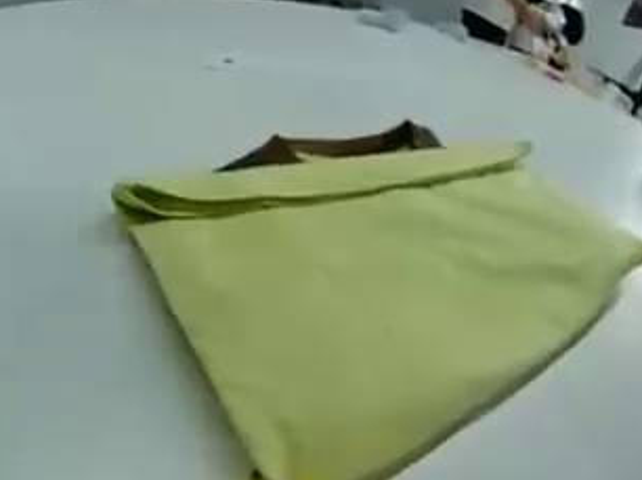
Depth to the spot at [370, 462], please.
Around 0.133 metres.

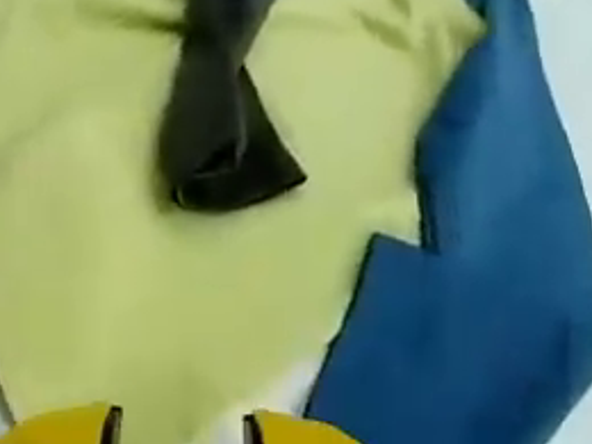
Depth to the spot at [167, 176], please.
Around 0.162 metres.

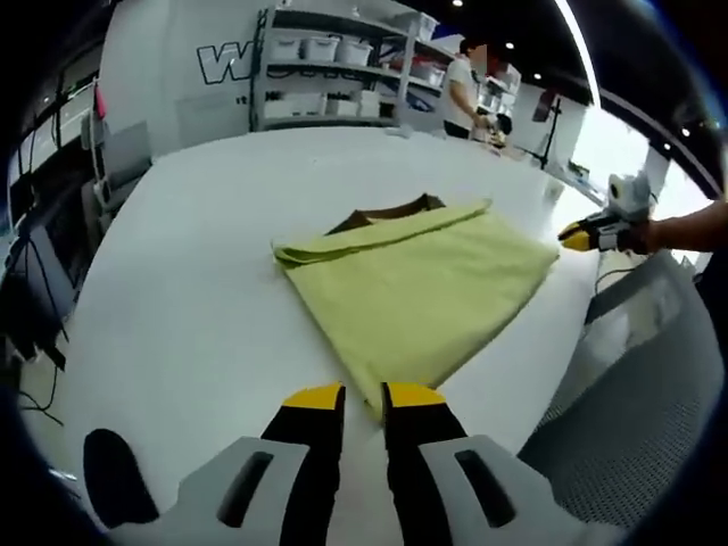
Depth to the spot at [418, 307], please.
Around 0.213 metres.

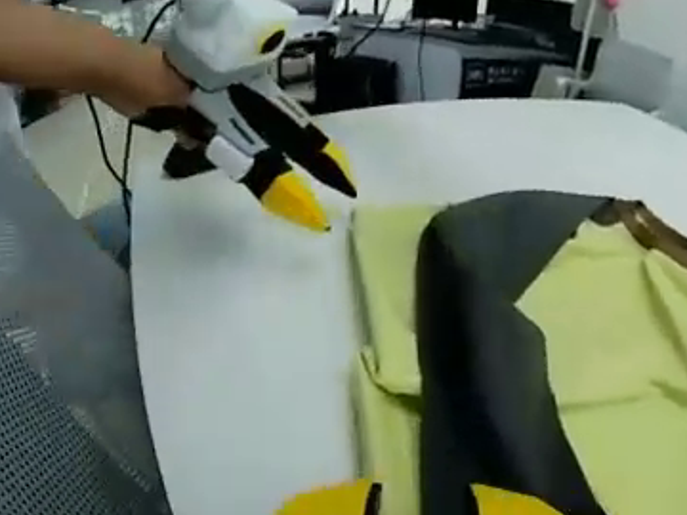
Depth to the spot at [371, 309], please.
Around 0.236 metres.

